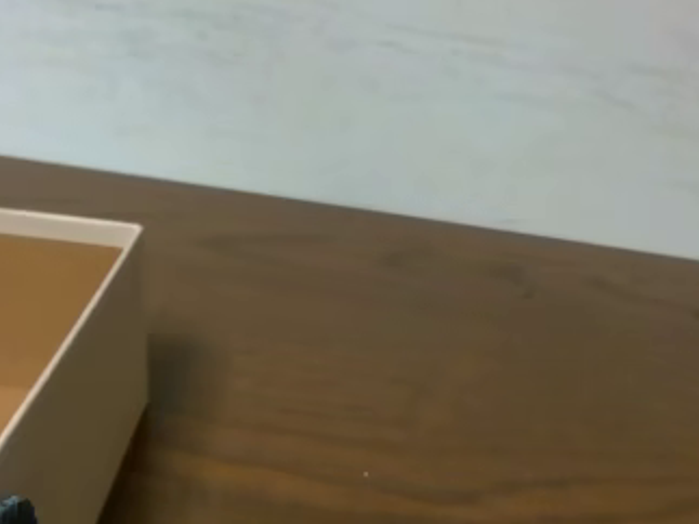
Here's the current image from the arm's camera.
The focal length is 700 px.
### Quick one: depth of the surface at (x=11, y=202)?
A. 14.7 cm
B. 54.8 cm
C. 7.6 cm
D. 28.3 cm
B

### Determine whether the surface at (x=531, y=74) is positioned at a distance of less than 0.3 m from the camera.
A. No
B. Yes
A

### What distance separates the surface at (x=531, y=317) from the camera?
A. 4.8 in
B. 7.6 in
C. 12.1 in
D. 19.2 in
D

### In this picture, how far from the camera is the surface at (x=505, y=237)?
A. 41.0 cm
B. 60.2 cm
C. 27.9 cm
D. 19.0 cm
B

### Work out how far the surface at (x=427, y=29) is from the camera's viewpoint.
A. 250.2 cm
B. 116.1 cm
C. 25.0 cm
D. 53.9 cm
D

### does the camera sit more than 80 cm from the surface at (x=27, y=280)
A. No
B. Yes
A

